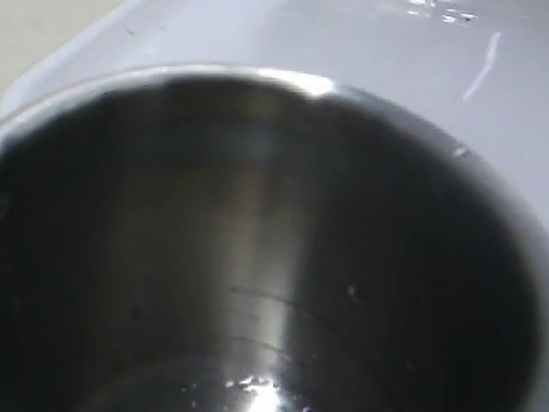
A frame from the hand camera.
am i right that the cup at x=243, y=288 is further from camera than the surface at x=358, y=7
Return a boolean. False
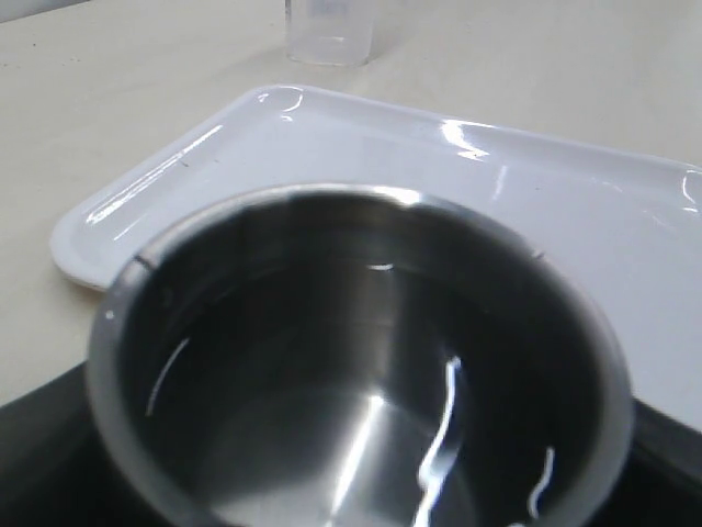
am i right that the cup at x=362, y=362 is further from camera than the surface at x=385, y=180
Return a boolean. False
